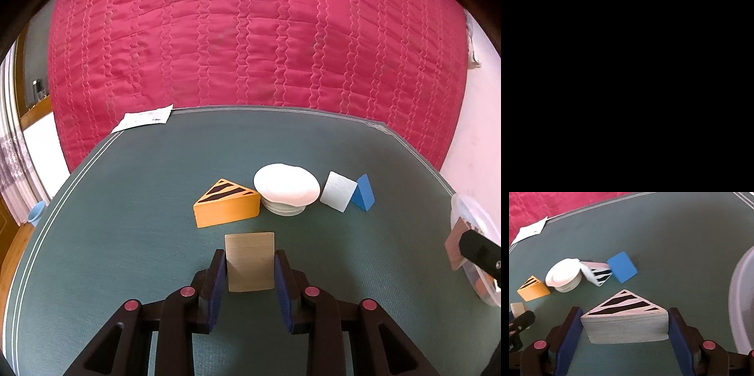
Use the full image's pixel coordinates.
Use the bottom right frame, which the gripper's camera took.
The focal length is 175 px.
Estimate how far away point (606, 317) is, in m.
0.106
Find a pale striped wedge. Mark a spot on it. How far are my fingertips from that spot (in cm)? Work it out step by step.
Where the fingertips would meet: at (625, 313), depth ≈ 12.9 cm
Pale striped wedge: at (626, 322), depth ≈ 10.7 cm
Ahead = object depth − fingertip depth = 10.7 − 12.9 = -2.2 cm
Right of the fingertips ≈ 0.0 cm
Down from the fingertips ≈ 0.0 cm
Distance = √(ahead² + right² + down²) = √((-2.2)² + 0.0² + 0.0²) = 2.2 cm
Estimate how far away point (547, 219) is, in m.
0.605
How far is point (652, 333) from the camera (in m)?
0.110
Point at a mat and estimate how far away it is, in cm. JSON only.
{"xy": [680, 231], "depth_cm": 30.0}
